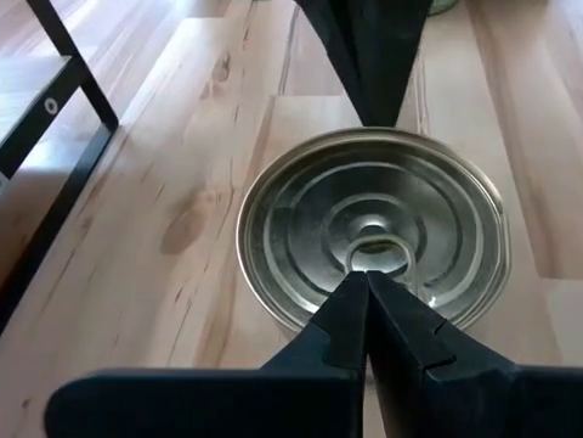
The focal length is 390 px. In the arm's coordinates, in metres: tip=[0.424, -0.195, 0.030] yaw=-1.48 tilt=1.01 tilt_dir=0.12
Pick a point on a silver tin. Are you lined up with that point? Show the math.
Silver tin: at (369, 201)
Where the gripper would land if lowered straight down: (367, 337)
Gap right in the picture ≈ 0.002 m
Gap up in the picture ≈ 0.034 m
Picture right, in the arm's axes = (cos(yaw), sin(yaw)) = (cos(-1.48), sin(-1.48)) = (0.091, -0.996)
Picture up, in the arm's axes = (-sin(yaw), cos(yaw)) = (0.996, 0.091)
Move = gap right * picture right + gap up * picture up = 0.002 * (0.091, -0.996) + 0.034 * (0.996, 0.091) = (0.034, 0.001) m
New position = tip + move = (0.424, -0.195) + (0.034, 0.001) = (0.458, -0.194) m
Distance to move = sqrt(0.034^2 + 0.001^2) = 0.034 m
Lined up (within 0.02 m)? 0.034 >= 0.02, so no
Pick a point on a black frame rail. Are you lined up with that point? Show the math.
Black frame rail: at (75, 78)
Where the gripper would land if lowered straight down: (367, 337)
Gap right in the picture ≈ -0.134 m
Gap up in the picture ≈ 0.117 m
Picture right, in the arm's axes = (cos(yaw), sin(yaw)) = (cos(-1.48), sin(-1.48)) = (0.091, -0.996)
Picture up, in the arm's axes = (-sin(yaw), cos(yaw)) = (0.996, 0.091)
Move = gap right * picture right + gap up * picture up = -0.134 * (0.091, -0.996) + 0.117 * (0.996, 0.091) = (0.104, 0.144) m
New position = tip + move = (0.424, -0.195) + (0.104, 0.144) = (0.528, -0.051) m
Distance to move = sqrt(0.104^2 + 0.144^2) = 0.178 m
Lined up (within 0.02 m)? 0.178 >= 0.02, so no
